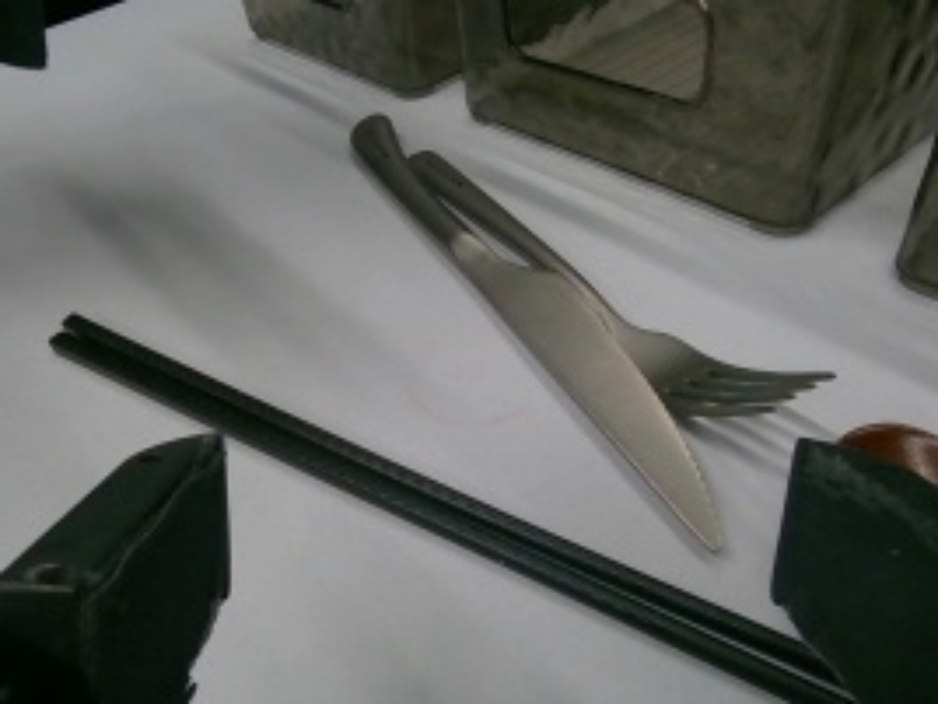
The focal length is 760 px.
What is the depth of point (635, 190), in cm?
25.4
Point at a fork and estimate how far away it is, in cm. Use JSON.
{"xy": [708, 387], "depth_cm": 18.3}
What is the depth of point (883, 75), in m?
0.206
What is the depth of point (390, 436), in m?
0.196
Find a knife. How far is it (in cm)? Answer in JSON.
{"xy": [533, 295], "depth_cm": 21.6}
